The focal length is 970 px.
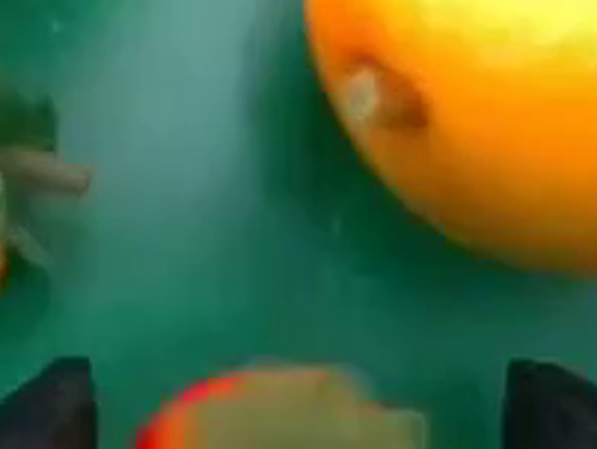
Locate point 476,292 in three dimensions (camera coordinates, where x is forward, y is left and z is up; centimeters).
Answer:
(12.3, -2.2, -0.9)

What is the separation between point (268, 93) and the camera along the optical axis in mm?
120

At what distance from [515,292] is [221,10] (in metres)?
0.051

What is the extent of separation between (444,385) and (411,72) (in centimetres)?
5.2

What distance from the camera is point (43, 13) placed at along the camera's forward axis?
11.5 centimetres

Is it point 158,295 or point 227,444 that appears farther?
point 158,295

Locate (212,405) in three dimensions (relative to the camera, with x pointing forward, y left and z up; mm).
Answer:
(93, 9, -18)

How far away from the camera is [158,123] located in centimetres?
11.7

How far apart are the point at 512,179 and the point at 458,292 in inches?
1.68

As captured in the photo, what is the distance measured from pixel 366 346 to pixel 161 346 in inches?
1.00

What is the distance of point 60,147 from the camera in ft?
0.376

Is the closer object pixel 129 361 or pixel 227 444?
pixel 227 444

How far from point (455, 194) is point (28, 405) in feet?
0.147

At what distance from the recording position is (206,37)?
119mm

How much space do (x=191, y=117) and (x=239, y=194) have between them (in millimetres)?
11

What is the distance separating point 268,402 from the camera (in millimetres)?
93

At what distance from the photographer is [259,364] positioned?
0.382 feet

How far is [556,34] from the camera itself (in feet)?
0.245

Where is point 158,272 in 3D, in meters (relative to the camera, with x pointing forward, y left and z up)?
(0.116, 0.017, -0.006)

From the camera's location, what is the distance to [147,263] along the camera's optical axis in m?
0.116
